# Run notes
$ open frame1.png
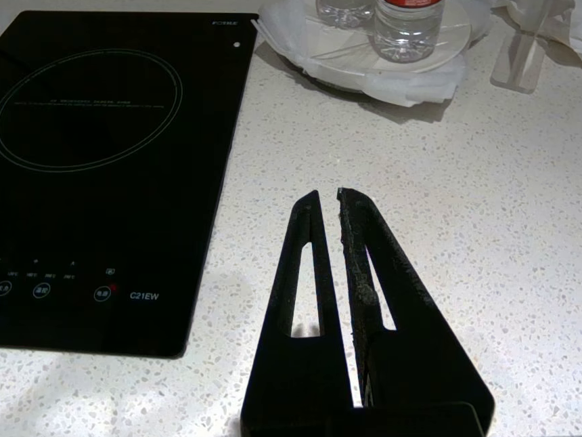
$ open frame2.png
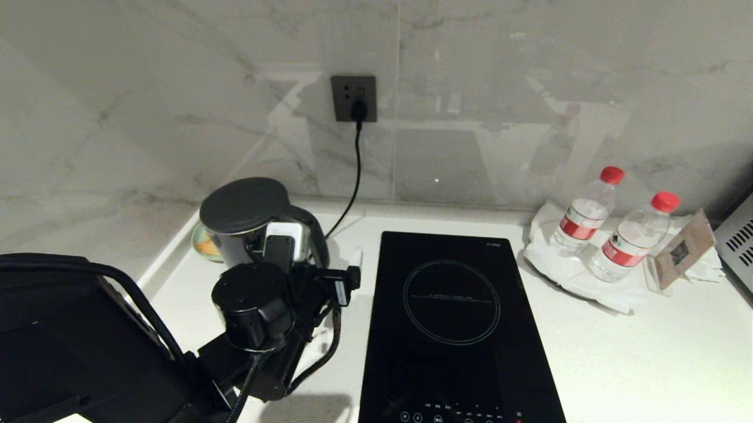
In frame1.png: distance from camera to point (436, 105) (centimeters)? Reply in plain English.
The picture puts point (436, 105) at a depth of 43.7 cm.
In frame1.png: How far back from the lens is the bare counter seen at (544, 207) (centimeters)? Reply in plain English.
The distance between the camera and the bare counter seen at (544, 207) comes out to 36.0 cm.
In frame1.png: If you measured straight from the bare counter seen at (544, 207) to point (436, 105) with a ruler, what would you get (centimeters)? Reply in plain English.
A straight line from the bare counter seen at (544, 207) to point (436, 105) would be 14.6 cm long.
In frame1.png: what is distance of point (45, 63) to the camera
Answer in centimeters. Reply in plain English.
Seen from the camera, point (45, 63) lies at a depth of 49.6 cm.
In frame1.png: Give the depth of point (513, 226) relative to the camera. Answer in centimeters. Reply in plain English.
The z-distance from the camera to point (513, 226) is 35.0 cm.
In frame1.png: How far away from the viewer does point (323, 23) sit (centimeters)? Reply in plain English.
The picture puts point (323, 23) at a depth of 47.0 cm.
